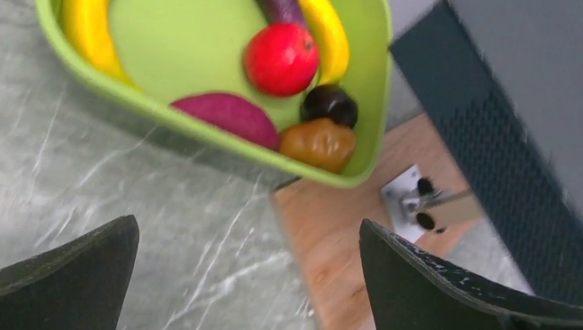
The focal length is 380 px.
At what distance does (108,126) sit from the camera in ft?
1.07

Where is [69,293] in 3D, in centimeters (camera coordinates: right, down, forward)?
(-5.6, 3.2, 9.1)

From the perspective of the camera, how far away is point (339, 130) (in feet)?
1.36

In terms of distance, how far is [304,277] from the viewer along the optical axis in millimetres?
435

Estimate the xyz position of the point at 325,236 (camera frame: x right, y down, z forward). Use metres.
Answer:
(0.039, 0.085, 0.459)

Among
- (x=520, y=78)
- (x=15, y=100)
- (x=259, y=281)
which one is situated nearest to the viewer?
(x=520, y=78)

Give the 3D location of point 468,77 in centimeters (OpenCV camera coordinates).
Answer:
(9.0, -4.5, 20.4)

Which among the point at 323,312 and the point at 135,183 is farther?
the point at 323,312

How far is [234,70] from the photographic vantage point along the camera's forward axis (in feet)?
1.37

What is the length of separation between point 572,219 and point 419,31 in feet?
0.40

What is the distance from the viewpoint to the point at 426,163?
2.057 feet

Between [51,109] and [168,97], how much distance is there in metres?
0.10

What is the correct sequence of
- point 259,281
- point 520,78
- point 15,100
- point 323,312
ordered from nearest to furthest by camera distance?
point 520,78 < point 15,100 < point 259,281 < point 323,312

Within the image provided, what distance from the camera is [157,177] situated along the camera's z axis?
1.142 feet

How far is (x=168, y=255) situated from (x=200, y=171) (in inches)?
3.43

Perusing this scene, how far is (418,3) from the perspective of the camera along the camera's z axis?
1.921ft

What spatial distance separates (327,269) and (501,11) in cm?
31.9

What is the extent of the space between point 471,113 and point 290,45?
0.22 m

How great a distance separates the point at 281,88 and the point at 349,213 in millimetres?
187

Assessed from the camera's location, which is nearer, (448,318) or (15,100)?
(448,318)

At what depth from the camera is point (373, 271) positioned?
0.13 metres

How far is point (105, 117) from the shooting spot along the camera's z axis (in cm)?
32.5

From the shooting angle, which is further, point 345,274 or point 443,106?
point 345,274
